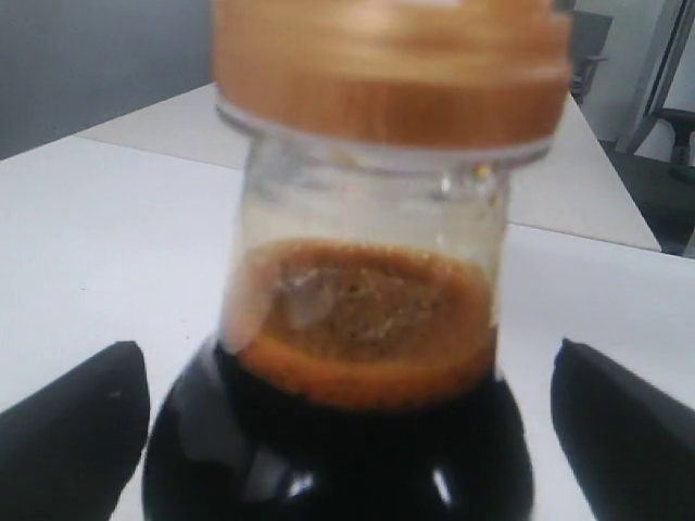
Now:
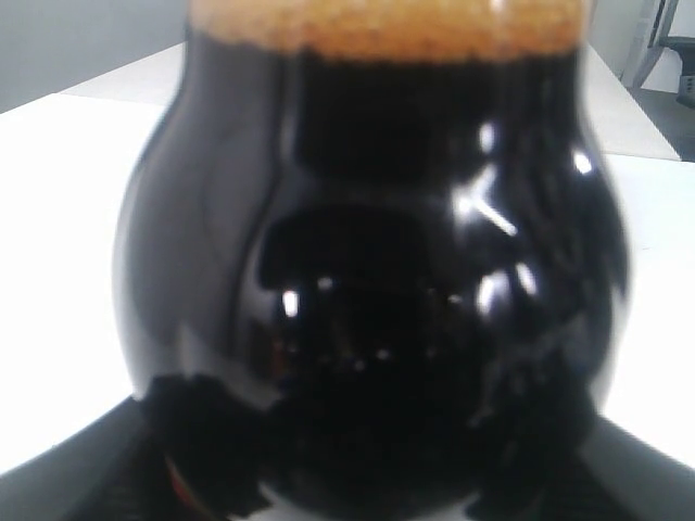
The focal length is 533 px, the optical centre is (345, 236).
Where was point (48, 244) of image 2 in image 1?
[52, 300]
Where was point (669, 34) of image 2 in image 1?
[664, 105]
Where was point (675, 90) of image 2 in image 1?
[668, 160]
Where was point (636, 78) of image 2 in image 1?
[630, 145]
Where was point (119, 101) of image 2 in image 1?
[131, 149]
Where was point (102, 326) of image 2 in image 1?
hidden
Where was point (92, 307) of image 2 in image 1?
hidden
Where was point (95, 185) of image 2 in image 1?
[101, 239]
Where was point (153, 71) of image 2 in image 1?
[165, 118]
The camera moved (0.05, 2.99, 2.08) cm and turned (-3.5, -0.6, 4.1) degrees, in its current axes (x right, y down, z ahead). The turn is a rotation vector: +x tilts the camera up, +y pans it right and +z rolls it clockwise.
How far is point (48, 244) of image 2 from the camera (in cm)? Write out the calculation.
Match in image 1: (52, 300)
Lens distortion: small
With the camera's turn undone = (52, 300) rotated by (3.5, 0.6, -4.1) degrees = (65, 287)
Parallax in y = 287 − 244 = 43 px
Pixels from centre = 287 − 236 = 51 px
Depth = (focal length × move down − pixels from centre × move ahead) ÷ parallax = (533 × 2.99 − 51 × 2.08) ÷ 43 = (1593.67 − 106.08) ÷ 43 = 1487.59 ÷ 43 = 34.6 cm
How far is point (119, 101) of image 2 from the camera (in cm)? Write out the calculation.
Match in image 1: (131, 149)
Lens distortion: small
With the camera's turn undone = (131, 149) rotated by (3.5, 0.6, -4.1) degrees = (128, 131)
Parallax in y = 131 − 101 = 30 px
Pixels from centre = 131 − 236 = -105 px
Depth = (focal length × move down − pixels from centre × move ahead) ÷ parallax = (533 × 2.99 − (-105) × 2.08) ÷ 30 = (1593.67 − (-218.4)) ÷ 30 = 1812.07 ÷ 30 = 60.4 cm
